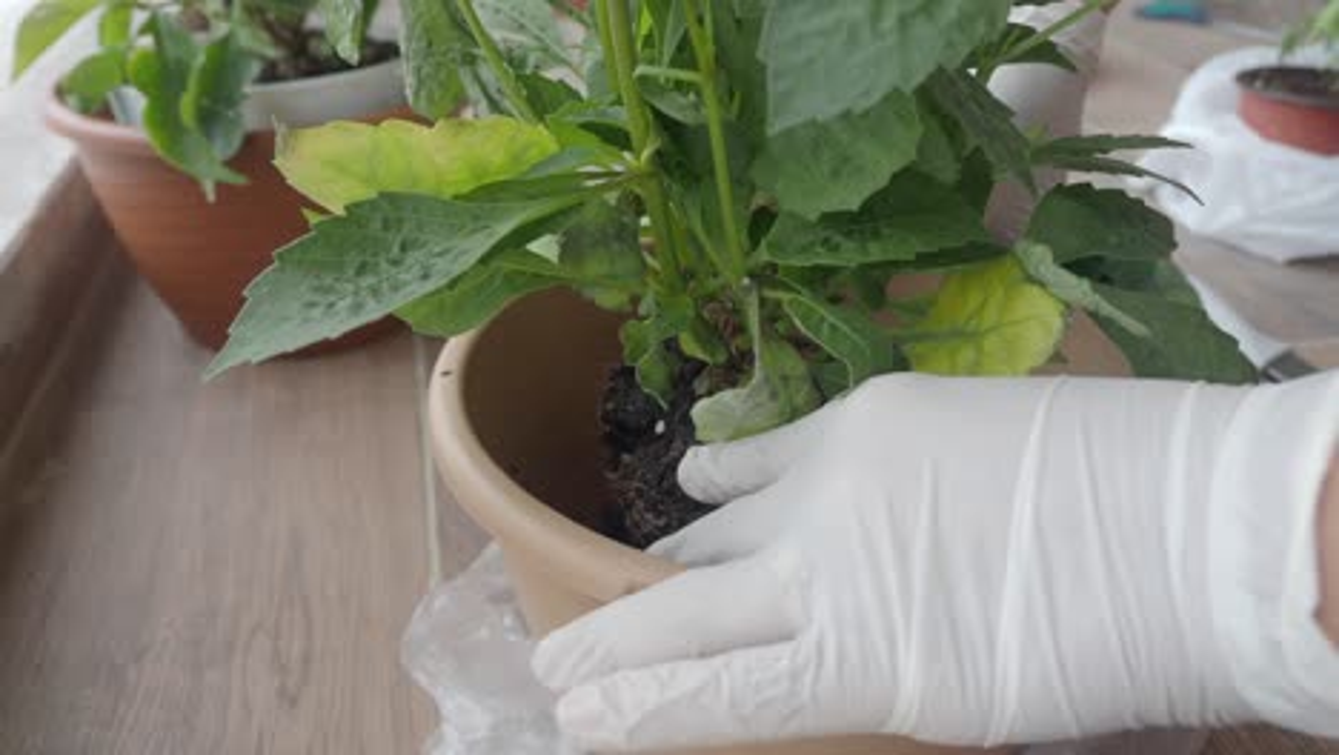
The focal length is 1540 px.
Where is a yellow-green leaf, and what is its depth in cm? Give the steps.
Location: (407, 158)
Endpoints: (278, 167), (556, 147)
Span in the image = sqrt((556 - 278)**2 + (167 - 147)**2) = 279 px
Actual span ~ 9.0 cm
Depth = focal length * actual span / span in the image = 1540 * 9.0 / 279 = 49.7 cm
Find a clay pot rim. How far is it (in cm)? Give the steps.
Location: (141, 141)
Endpoints: (52, 130), (399, 64)
Span in the image = sqrt((399 - 52)**2 + (130 - 64)**2) = 353 px
Actual span ~ 19.4 cm
Depth = focal length * actual span / span in the image = 1540 * 19.4 / 353 = 84.6 cm
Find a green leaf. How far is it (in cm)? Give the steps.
Location: (367, 270)
Endpoints: (210, 367), (570, 198)
Span in the image = sqrt((570 - 210)**2 + (367 - 198)**2) = 398 px
Actual span ~ 11.9 cm
Depth = focal length * actual span / span in the image = 1540 * 11.9 / 398 = 46.0 cm
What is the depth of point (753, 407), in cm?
51.5
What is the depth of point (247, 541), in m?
0.78
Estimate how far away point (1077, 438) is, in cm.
48.7
